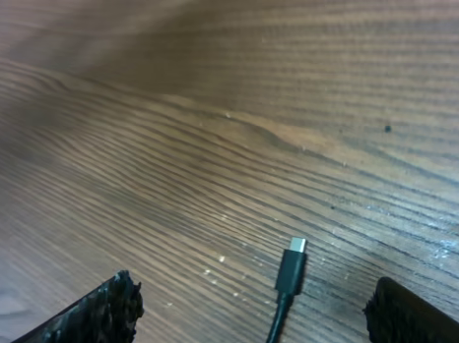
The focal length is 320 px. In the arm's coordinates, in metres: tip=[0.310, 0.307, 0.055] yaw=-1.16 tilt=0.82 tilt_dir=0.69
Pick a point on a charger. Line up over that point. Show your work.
Charger: at (291, 265)
Where the gripper would land: (298, 292)
Offset right in the picture: about -0.003 m
Offset up in the picture: about 0.012 m
Picture right, in the arm's axes = (cos(yaw), sin(yaw)) = (cos(-1.16), sin(-1.16)) = (0.399, -0.917)
Picture up, in the arm's axes = (-sin(yaw), cos(yaw)) = (0.917, 0.399)
Move = offset right * picture right + offset up * picture up = -0.003 * (0.399, -0.917) + 0.012 * (0.917, 0.399) = (0.010, 0.008) m
Target = tip + move = (0.310, 0.307) + (0.010, 0.008) = (0.320, 0.315) m
Length of the move = sqrt(0.010^2 + 0.008^2) = 0.013 m
Already lined up (within 0.02 m)? 0.013 < 0.02, so yes
